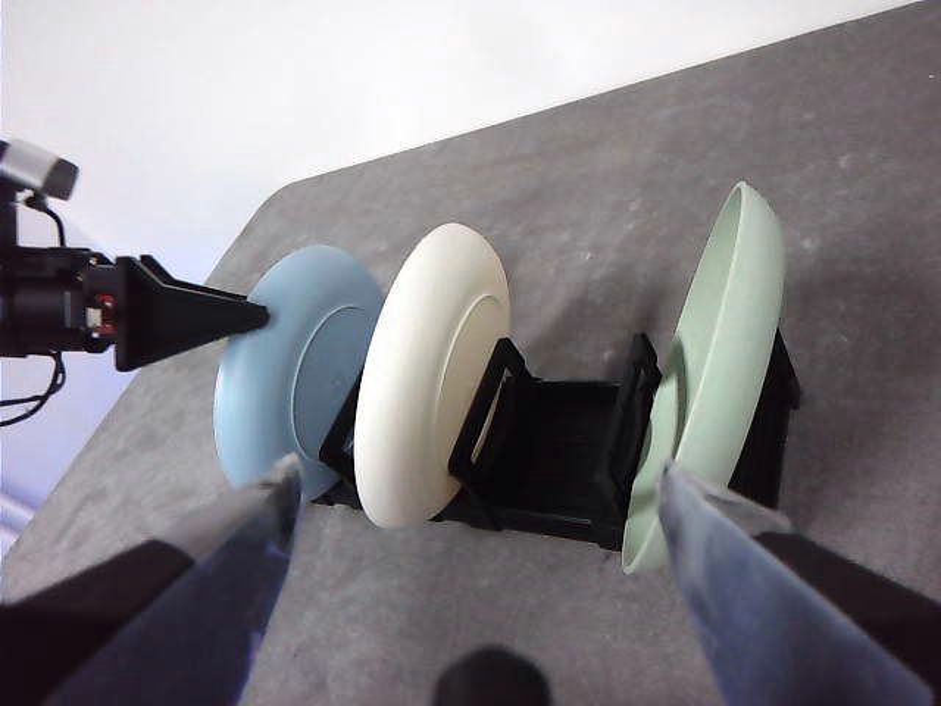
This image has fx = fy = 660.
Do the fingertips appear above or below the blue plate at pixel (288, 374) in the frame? Below
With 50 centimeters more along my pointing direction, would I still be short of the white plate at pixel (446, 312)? No
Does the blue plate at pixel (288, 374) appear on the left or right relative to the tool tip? Left
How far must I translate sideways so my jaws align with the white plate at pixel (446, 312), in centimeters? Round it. Left 2 centimeters
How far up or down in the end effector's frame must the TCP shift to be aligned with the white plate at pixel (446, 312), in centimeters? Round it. Down 4 centimeters
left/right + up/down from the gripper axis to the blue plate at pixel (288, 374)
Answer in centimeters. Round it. Left 13 centimeters, down 11 centimeters
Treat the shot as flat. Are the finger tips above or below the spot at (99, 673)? Above
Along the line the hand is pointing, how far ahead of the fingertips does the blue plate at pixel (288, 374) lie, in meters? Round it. Roughly 0.31 meters
